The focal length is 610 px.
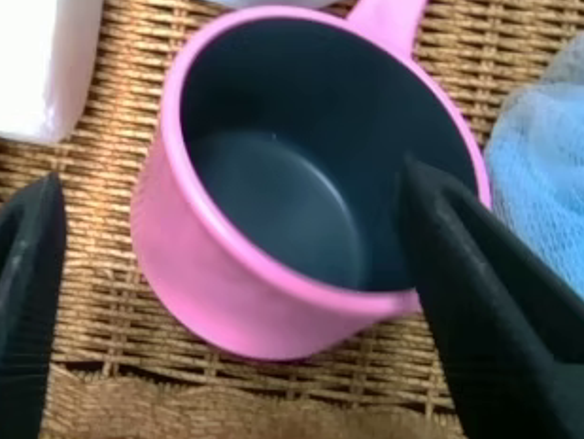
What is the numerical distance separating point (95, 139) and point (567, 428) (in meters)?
0.169

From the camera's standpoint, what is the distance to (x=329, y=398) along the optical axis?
222 millimetres

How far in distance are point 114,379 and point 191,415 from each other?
0.116 ft

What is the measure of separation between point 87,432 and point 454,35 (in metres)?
0.182

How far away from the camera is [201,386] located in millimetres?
212

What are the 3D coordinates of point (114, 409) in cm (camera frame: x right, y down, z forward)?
(-5.2, 5.6, 17.3)

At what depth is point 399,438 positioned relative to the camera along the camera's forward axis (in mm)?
198

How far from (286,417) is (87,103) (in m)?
0.123

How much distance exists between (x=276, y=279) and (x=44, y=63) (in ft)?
0.279

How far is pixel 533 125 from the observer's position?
0.184m

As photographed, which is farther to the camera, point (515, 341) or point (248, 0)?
point (248, 0)

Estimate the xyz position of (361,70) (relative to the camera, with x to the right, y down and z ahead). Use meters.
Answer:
(0.017, -0.039, 0.165)

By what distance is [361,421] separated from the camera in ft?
0.685

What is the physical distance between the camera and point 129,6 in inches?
8.07

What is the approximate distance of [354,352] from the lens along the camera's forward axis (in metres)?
0.223

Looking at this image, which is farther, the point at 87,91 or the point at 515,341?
the point at 87,91

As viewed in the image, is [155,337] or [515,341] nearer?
[515,341]

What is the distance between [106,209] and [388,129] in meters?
0.096

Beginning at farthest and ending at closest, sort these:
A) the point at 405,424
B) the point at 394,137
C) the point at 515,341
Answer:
1. the point at 405,424
2. the point at 394,137
3. the point at 515,341

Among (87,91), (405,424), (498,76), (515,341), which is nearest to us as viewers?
(515,341)

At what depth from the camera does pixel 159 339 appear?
0.208m

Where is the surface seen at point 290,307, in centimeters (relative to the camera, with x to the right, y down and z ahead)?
(-0.1, 1.7, 12.2)

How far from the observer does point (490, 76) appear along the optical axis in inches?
9.22
